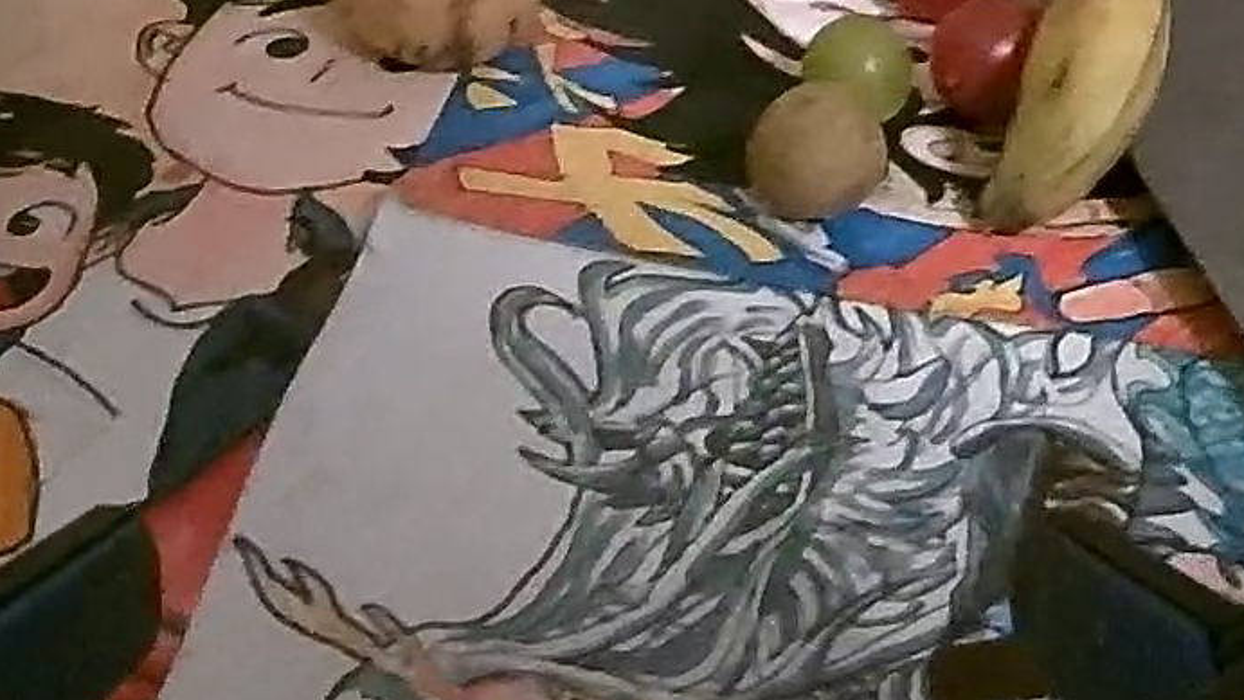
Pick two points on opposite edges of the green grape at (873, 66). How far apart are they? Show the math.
Physical size ~ 2.5 cm
Edge pixels: (818, 34), (914, 91)
Size in the image = sqrt((914 - 818)**2 + (91 - 34)**2) = 112 px
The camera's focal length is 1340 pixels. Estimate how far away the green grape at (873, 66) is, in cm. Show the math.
Distance from the camera = focal length * physical size / size in the image = 1340 * 2.5 / 112 = 29.9 cm
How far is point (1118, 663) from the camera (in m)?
0.109
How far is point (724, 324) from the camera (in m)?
0.242
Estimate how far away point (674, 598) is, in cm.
19.2
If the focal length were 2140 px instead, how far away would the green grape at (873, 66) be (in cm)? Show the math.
Distance from the camera = focal length * physical size / size in the image = 2140 * 2.5 / 112 = 47.8 cm
